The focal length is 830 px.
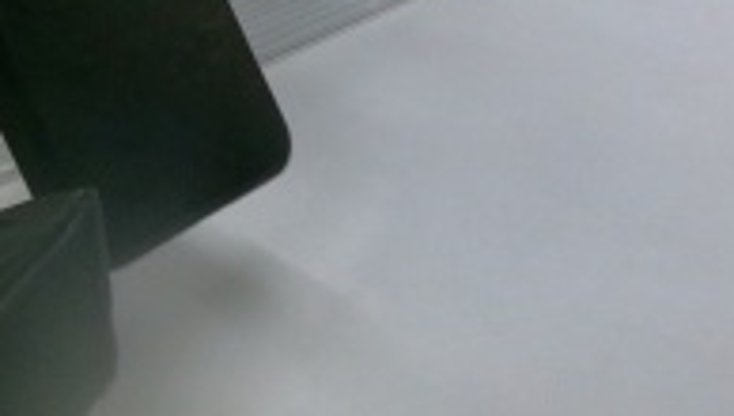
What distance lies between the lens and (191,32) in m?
0.208

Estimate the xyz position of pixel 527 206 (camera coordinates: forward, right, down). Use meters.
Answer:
(0.272, 0.054, -0.001)

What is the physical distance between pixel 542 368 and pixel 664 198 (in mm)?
82

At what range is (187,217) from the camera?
0.207m

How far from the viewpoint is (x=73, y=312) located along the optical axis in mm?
85

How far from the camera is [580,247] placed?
0.251 m

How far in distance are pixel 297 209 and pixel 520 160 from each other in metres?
0.081

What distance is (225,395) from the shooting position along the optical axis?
0.749 ft

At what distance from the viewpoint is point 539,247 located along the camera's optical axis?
254 millimetres

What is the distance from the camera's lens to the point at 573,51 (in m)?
0.350

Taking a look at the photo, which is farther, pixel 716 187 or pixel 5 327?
pixel 716 187

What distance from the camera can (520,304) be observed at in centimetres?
23.7

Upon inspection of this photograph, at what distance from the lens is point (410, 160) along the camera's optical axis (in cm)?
30.4

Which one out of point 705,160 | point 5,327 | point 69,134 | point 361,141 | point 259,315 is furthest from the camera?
point 361,141

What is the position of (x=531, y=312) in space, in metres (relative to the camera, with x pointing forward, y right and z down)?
(0.233, 0.047, 0.029)

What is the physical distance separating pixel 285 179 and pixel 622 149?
12.2cm

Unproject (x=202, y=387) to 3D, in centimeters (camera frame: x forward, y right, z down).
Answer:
(23.1, -4.4, 4.9)

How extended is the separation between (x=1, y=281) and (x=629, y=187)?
0.230m

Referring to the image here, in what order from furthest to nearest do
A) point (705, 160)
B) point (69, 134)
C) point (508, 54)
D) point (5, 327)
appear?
point (508, 54) → point (705, 160) → point (69, 134) → point (5, 327)

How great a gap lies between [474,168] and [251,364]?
0.108 m

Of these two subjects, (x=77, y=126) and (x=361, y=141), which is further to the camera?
(x=361, y=141)
